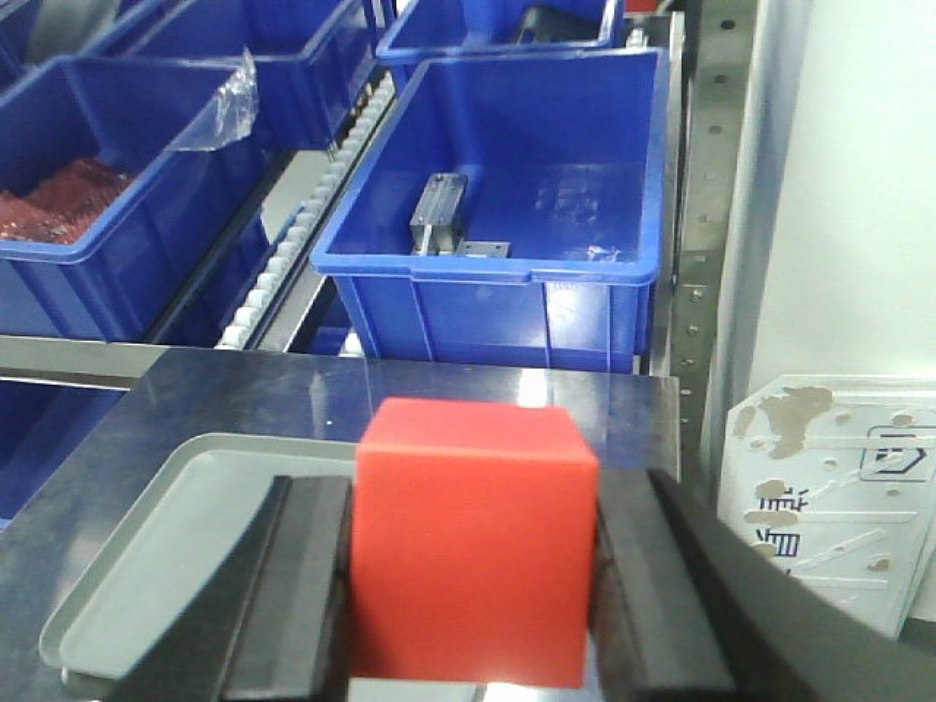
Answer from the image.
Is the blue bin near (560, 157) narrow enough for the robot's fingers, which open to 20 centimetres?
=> no
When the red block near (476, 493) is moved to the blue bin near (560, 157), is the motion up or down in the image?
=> up
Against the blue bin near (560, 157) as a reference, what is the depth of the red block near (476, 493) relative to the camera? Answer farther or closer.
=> closer
